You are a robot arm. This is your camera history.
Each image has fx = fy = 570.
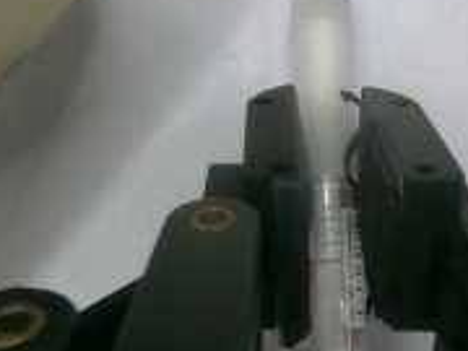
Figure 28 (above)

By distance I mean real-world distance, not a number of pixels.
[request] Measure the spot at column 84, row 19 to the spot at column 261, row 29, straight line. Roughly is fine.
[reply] 0.04 metres
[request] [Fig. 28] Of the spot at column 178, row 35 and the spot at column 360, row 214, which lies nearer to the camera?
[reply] the spot at column 360, row 214
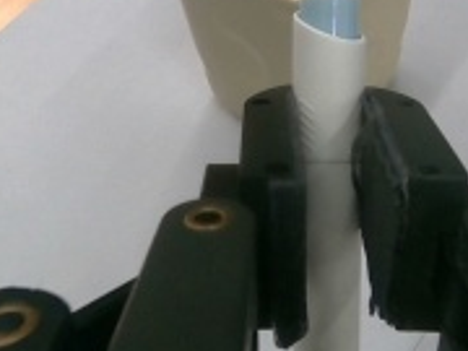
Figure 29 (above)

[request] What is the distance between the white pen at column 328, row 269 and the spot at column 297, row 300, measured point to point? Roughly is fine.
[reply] 0.02 metres
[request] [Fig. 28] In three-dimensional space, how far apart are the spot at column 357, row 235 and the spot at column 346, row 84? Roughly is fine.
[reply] 0.03 metres
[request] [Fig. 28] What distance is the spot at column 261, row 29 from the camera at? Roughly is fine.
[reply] 0.12 metres
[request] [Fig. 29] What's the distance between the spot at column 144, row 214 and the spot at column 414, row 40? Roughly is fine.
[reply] 0.17 metres
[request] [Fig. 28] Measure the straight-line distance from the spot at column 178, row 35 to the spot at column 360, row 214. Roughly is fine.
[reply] 0.05 metres
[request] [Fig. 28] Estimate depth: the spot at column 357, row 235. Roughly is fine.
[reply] 0.09 metres
